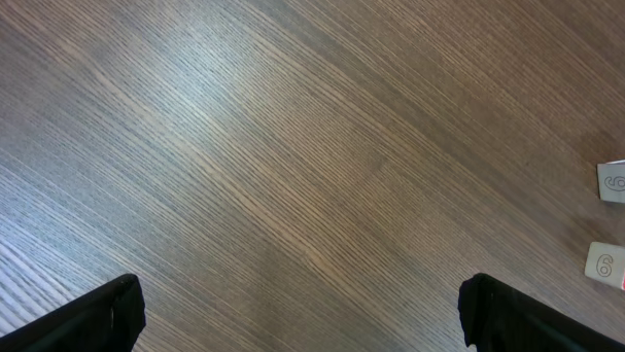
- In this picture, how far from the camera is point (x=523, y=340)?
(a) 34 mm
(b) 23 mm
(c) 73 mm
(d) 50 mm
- (c)
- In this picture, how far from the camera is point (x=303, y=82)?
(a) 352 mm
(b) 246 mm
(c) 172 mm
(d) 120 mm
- (b)
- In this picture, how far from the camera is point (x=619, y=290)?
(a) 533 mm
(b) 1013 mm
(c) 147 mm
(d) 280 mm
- (d)
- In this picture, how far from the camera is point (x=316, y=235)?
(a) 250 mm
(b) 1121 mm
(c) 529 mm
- (a)
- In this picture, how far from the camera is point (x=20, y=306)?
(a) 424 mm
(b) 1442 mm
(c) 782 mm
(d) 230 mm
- (d)
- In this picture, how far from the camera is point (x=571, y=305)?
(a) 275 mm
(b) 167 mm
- (a)
